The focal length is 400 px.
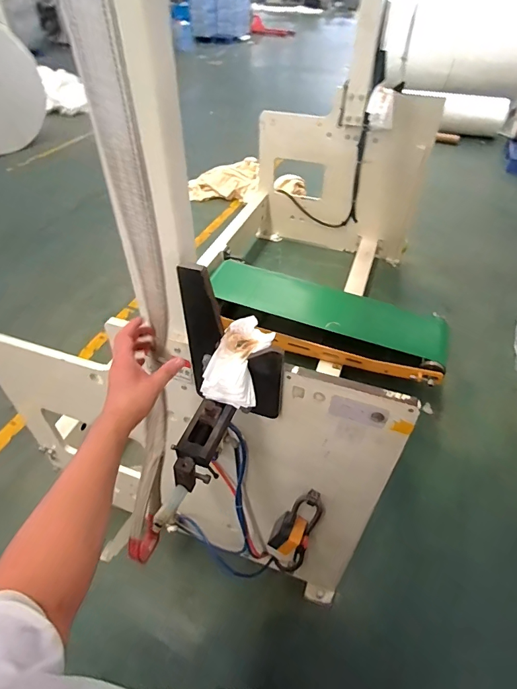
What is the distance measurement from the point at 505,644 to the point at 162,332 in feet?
5.550

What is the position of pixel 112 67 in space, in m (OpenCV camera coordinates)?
(-0.139, -0.263, 0.382)

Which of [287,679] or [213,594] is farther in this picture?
[213,594]

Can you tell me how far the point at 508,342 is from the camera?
96.14 inches

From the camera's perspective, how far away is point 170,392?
1.052 metres

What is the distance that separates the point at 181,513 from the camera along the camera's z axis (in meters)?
1.473

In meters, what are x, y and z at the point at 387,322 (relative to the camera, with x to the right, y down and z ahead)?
(0.659, -0.113, 2.045)

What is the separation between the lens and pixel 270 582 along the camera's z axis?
61.75 inches

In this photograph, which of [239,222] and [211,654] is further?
[239,222]

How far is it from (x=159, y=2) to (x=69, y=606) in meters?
0.738

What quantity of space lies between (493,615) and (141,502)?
141.5cm

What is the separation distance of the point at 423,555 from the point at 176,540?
100.1 centimetres

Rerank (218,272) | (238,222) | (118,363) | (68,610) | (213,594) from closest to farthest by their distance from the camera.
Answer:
(68,610), (118,363), (213,594), (218,272), (238,222)

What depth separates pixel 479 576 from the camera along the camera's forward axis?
58.82 inches

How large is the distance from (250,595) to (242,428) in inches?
38.03

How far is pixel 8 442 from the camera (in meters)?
1.954

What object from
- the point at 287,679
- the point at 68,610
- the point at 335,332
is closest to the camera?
the point at 68,610

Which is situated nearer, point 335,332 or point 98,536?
point 98,536

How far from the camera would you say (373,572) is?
63.48 inches

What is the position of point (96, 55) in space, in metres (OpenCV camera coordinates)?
(-0.152, -0.271, 0.376)

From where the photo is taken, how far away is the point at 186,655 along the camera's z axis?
1.561m

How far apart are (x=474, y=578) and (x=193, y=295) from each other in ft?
5.103

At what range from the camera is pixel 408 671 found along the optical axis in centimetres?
150.8
